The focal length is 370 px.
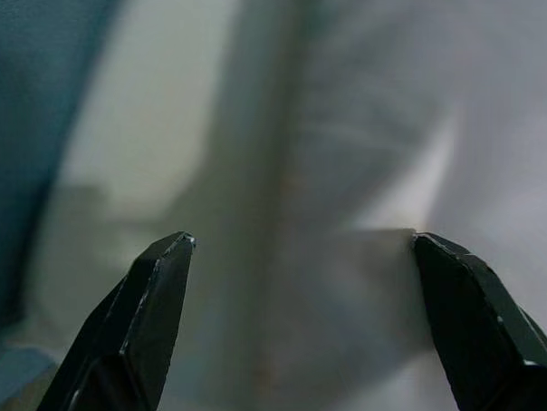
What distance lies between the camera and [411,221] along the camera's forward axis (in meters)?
0.109

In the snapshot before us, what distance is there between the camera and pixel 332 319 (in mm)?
106

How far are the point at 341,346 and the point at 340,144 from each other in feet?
0.215

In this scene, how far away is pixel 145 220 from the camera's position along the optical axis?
0.573 feet

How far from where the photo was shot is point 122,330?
2.77 inches

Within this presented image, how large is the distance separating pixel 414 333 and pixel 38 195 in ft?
0.574

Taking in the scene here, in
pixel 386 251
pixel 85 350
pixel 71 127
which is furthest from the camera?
pixel 71 127

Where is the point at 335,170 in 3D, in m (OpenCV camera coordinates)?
(0.021, -0.012, 0.127)

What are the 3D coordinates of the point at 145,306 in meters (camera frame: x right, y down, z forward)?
(-0.026, 0.021, 0.076)

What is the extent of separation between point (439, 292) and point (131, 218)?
5.46 inches

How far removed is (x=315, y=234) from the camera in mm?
113

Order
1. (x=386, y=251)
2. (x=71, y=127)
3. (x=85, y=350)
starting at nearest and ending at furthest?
1. (x=85, y=350)
2. (x=386, y=251)
3. (x=71, y=127)

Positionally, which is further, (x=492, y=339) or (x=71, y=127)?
(x=71, y=127)

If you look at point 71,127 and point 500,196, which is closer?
point 500,196

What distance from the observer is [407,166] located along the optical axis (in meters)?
0.117

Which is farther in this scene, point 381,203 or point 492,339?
point 381,203

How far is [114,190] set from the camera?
180 millimetres

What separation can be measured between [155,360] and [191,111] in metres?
0.136

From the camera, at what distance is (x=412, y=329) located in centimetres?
10.0

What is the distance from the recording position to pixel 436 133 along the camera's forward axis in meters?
0.117

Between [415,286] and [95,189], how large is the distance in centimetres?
15.2

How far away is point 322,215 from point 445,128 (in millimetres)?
48

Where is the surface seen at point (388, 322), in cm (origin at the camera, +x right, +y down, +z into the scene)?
(3.2, 3.3, 10.2)
